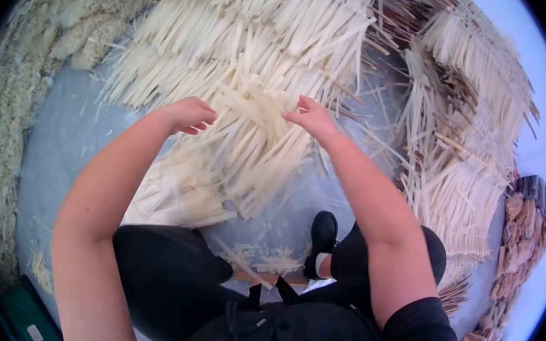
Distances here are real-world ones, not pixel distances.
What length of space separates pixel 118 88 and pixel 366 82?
1141 mm

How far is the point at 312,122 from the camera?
36.7cm

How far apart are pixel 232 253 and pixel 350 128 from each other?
0.660 metres

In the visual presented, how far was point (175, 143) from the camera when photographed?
613mm

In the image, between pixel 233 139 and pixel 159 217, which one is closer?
pixel 159 217

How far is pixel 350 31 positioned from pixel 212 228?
866 millimetres

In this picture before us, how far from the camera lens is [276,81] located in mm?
634

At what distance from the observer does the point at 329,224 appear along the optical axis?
65.1 centimetres

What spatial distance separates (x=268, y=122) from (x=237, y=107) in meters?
0.117

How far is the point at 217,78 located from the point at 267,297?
806 millimetres

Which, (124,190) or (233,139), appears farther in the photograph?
(233,139)

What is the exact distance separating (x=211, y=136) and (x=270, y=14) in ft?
1.686

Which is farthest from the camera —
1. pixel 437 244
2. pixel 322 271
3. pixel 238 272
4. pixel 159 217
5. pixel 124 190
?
pixel 238 272

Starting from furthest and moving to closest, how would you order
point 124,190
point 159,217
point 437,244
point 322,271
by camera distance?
point 322,271 > point 159,217 > point 437,244 > point 124,190

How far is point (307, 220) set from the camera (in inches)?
27.23

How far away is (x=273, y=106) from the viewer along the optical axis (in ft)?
1.860

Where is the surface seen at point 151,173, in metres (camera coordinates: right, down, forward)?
(-0.372, 0.008, 0.530)

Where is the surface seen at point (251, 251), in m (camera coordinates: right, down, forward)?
(-0.073, 0.279, 0.649)

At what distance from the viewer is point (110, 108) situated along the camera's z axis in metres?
0.626

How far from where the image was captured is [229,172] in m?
0.637

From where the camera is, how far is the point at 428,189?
64.8cm

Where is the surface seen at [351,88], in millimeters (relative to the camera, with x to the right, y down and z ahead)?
(329, -343, 740)

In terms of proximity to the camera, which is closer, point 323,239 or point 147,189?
point 147,189
